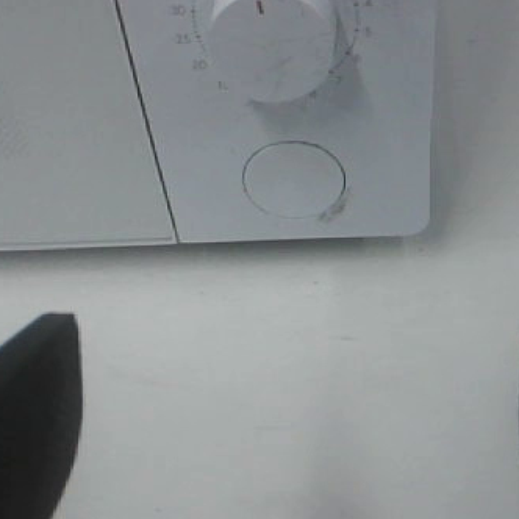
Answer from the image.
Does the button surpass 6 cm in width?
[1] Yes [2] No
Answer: [2] No
